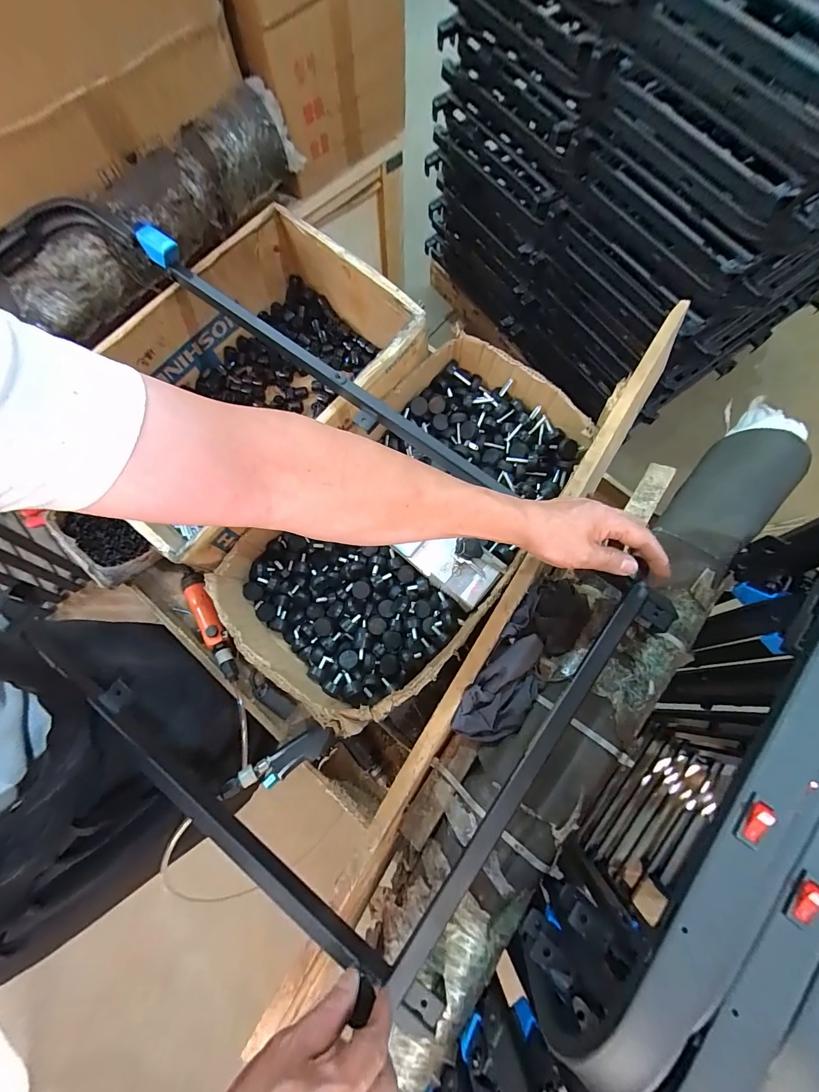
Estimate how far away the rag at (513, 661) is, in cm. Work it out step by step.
Edge pixels: (571, 583), (470, 739)
True size: about 23.1 cm
Apparent size = sqrt((571 - 470)^2 + (739 - 583)^2) = 186 px
Focal length: about 380 px
Distance = focal length * true size / apparent size = 380 * 23.1 / 186 = 47.2 cm
